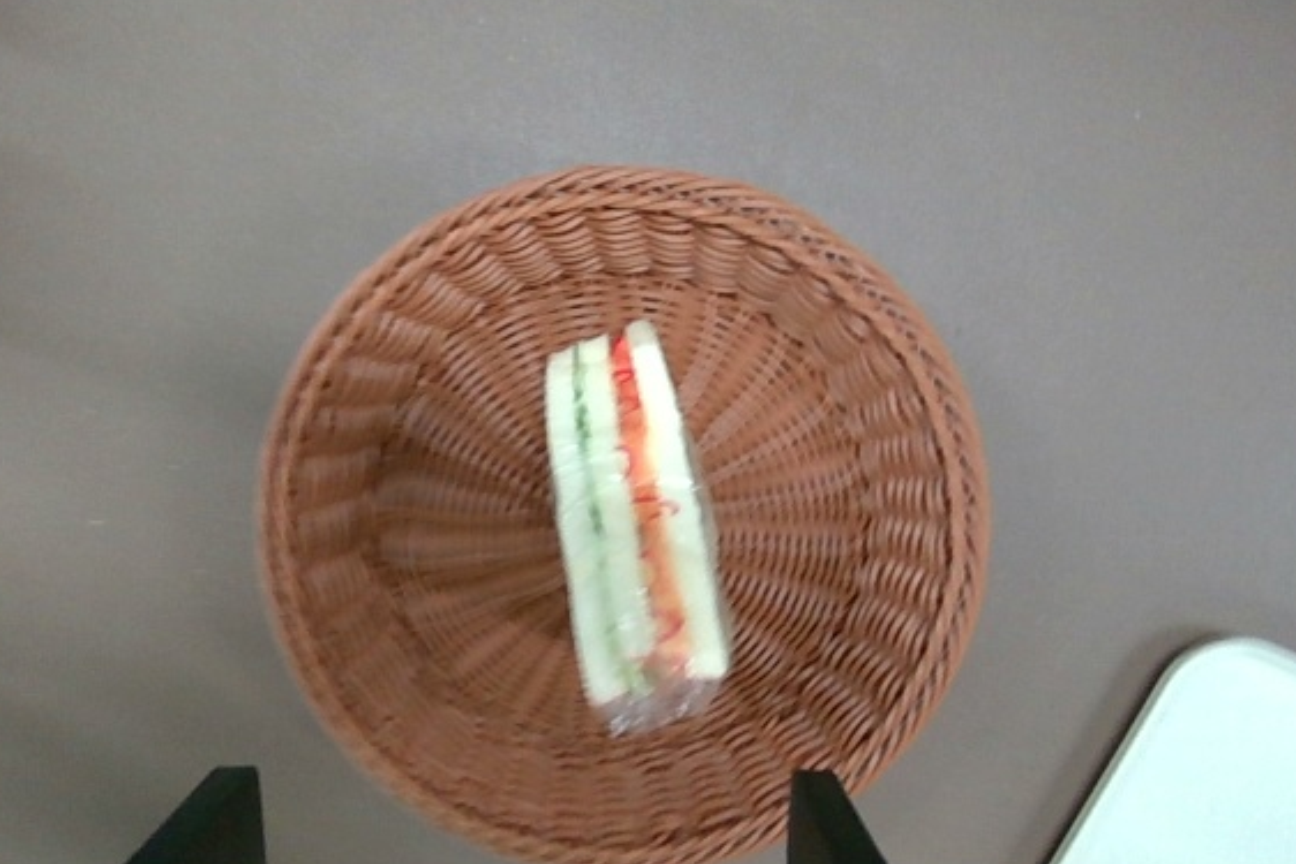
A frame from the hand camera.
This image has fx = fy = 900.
The sandwich located at (x=637, y=535) is roughly 2.0 inches across.
In this photo, of the basket located at (x=365, y=625) and the sandwich located at (x=637, y=535), the more distant one is the basket.
From where the picture was taken, the tray located at (x=1214, y=851) is about 17.1 inches away.
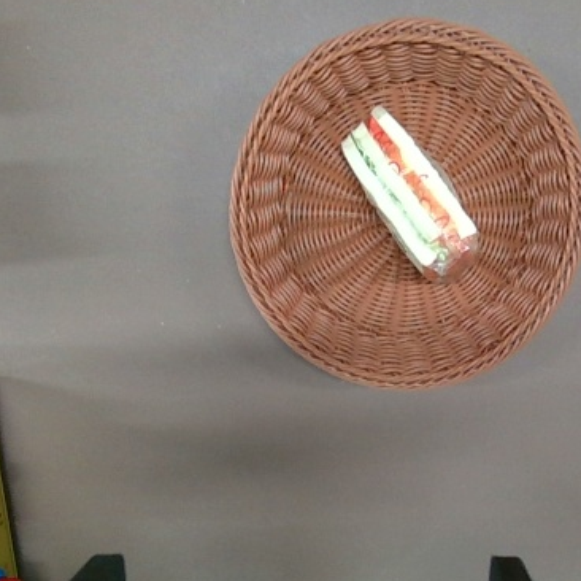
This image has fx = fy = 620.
In this photo, of the sandwich located at (x=410, y=194) and the reddish-brown wicker basket located at (x=308, y=265), the more distant one is the reddish-brown wicker basket.
